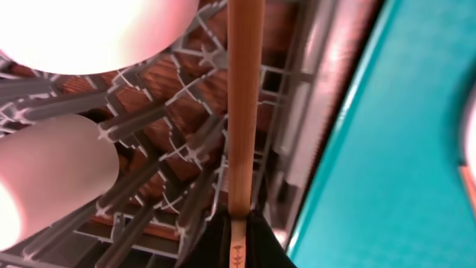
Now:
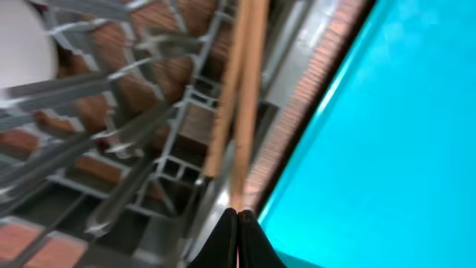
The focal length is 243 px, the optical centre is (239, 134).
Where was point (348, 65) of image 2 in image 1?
[334, 142]
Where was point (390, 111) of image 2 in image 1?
[381, 173]
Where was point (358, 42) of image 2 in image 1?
[339, 125]
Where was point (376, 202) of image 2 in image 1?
[383, 252]
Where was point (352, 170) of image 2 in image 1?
[354, 225]
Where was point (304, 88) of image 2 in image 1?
[300, 161]
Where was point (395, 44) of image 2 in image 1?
[375, 119]
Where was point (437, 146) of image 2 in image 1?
[433, 199]
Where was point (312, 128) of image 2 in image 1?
[311, 195]
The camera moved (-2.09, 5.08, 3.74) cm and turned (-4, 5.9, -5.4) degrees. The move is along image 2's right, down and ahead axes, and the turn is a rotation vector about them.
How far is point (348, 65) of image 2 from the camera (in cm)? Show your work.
In image 1: (334, 142)
Lens distortion: small
Without the rotation = (334, 142) rotated by (4, -5.9, 5.4) degrees = (306, 133)
Shift in y = 133 - 65 = 68 px
Pixels from centre = 133 - 134 = -1 px
Depth = (focal length · move down - pixels from centre · move ahead) / shift = (243 · 5.08 - (-1) · 3.74) / 68 = (1234.44 - (-3.74)) / 68 = 1238.18 / 68 = 18.2 cm
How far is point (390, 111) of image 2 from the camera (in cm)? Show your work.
In image 1: (381, 173)
Lens distortion: small
Without the rotation = (381, 173) rotated by (4, -5.9, 5.4) degrees = (345, 165)
Shift in y = 165 - 111 = 54 px
Pixels from centre = 165 - 134 = 31 px
Depth = (focal length · move down - pixels from centre · move ahead) / shift = (243 · 5.08 - 31 · 3.74) / 54 = (1234.44 - 115.94) / 54 = 1118.5 / 54 = 20.7 cm
